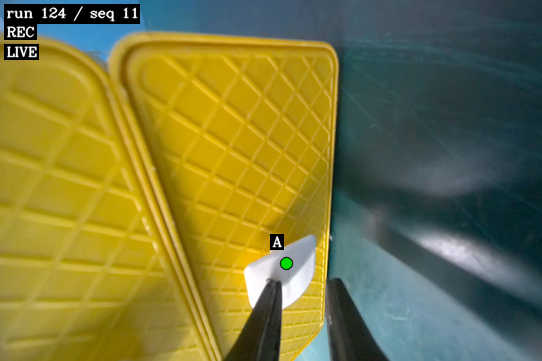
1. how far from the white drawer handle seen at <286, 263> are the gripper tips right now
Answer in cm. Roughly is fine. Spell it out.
two centimetres
